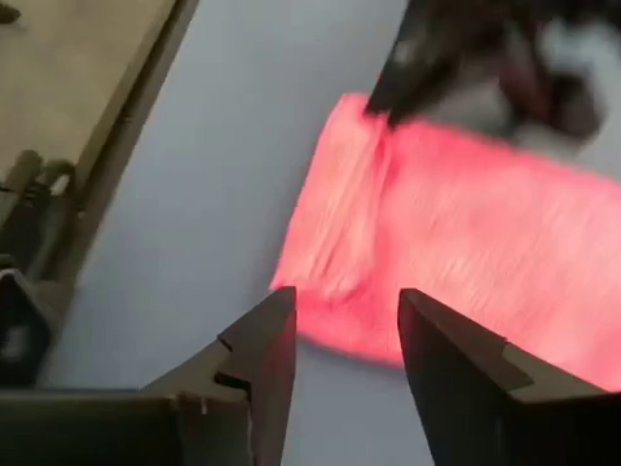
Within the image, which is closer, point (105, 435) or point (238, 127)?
point (105, 435)

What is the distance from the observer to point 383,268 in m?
0.184

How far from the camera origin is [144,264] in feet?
0.523

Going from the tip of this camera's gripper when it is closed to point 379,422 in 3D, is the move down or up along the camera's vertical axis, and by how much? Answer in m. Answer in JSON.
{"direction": "down", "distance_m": 0.048}

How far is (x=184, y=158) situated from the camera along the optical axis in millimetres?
195

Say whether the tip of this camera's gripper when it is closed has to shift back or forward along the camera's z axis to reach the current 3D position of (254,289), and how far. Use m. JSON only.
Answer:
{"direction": "forward", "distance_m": 0.056}

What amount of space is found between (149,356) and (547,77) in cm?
23.5

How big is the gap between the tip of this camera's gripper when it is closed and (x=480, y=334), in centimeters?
3.9

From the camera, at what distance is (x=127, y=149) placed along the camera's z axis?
189 mm

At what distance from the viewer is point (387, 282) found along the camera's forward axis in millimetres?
180

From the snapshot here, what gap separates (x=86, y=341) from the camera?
0.452ft

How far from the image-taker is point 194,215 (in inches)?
7.03

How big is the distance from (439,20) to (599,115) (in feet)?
0.362

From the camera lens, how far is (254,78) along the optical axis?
0.805ft

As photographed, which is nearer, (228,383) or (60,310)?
(228,383)

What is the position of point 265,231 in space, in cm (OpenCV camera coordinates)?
(-2.0, -0.1, 18.3)

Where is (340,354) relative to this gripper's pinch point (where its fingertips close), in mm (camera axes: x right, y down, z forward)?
(2, 27, 50)

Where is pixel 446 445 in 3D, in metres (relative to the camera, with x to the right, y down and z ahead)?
(0.025, 0.040, 0.077)

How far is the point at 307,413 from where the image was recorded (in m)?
0.143

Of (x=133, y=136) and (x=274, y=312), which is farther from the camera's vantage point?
(x=133, y=136)

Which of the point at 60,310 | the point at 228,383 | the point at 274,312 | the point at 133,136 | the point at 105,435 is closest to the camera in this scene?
the point at 105,435

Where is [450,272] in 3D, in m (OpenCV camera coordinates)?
(0.064, 0.018, 0.191)

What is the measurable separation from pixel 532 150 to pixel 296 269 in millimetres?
181

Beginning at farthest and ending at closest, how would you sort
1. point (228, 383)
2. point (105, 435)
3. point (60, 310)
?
point (60, 310) → point (228, 383) → point (105, 435)

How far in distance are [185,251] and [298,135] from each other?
95 mm

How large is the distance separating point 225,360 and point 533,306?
0.171 meters

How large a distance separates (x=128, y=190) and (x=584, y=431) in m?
0.175
